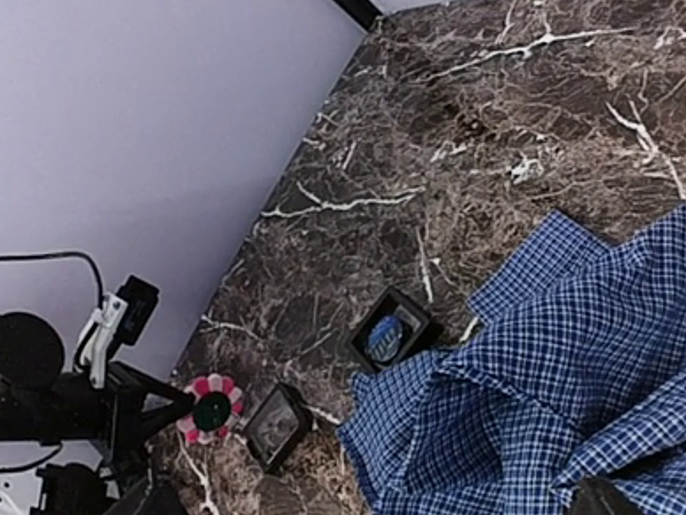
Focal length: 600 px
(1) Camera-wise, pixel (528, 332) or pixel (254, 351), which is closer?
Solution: pixel (528, 332)
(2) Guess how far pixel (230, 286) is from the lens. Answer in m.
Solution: 0.78
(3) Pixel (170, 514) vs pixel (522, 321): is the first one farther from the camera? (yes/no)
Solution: No.
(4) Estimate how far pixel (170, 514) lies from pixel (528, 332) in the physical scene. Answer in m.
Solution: 0.21
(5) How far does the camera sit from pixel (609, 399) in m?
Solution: 0.30
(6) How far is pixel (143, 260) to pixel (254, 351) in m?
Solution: 0.22
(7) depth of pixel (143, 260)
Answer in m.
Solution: 0.77
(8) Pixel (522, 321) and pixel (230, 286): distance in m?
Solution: 0.55
